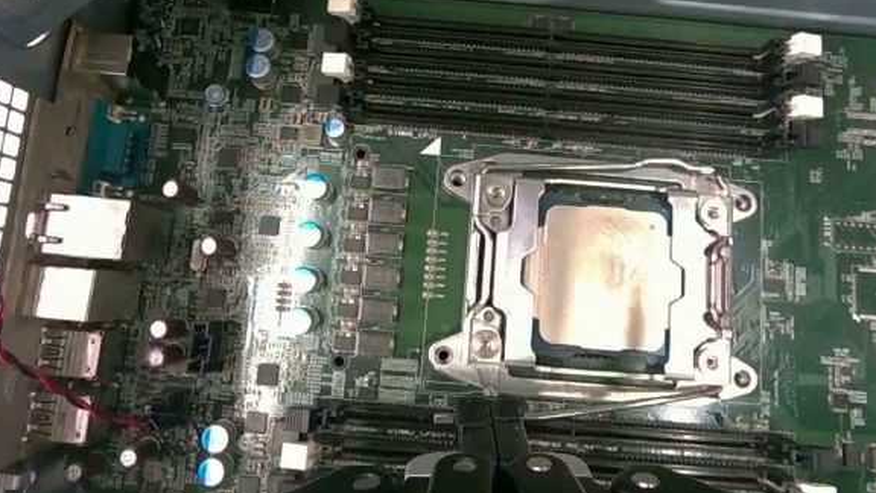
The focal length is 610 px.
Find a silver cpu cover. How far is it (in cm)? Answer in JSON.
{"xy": [596, 273], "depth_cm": 18.5}
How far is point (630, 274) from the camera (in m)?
0.18
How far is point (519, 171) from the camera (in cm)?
19.5
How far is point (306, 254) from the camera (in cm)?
19.1
